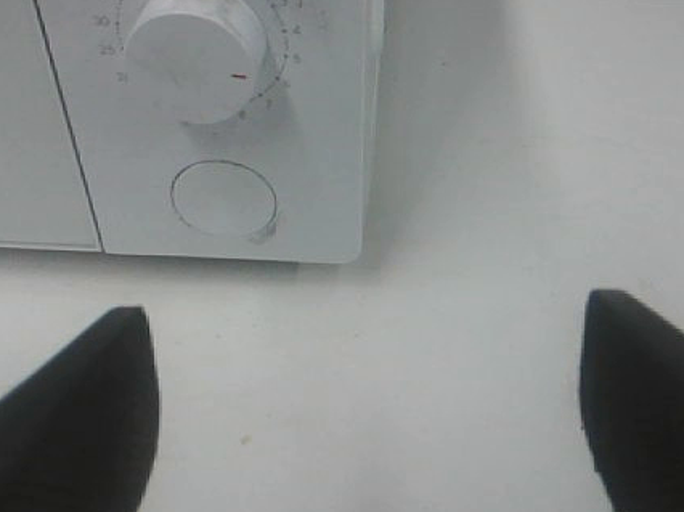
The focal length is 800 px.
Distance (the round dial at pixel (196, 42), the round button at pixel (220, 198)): 6.9 cm
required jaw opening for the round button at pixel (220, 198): 3.5 cm
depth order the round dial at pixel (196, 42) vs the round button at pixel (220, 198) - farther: the round button
